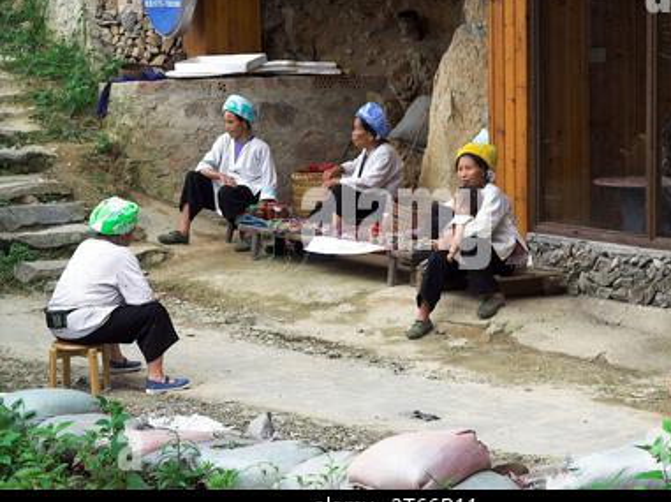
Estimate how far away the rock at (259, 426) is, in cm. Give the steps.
Edges: (245, 430), (274, 430)
Real size ≈ 13.4 cm
Size in pixels = 274 - 245 = 29 px
Focal length ≈ 1440 px
Distance from the camera = focal length × real size / size in pixels = 1440 × 13.4 / 29 = 665.4 cm
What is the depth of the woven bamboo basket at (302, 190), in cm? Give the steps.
Edges: (305, 172), (305, 215)
Real size ≈ 37.6 cm
Size in pixels = 215 - 172 = 43 px
Distance from the camera = focal length × real size / size in pixels = 1440 × 37.6 / 43 = 1259.2 cm
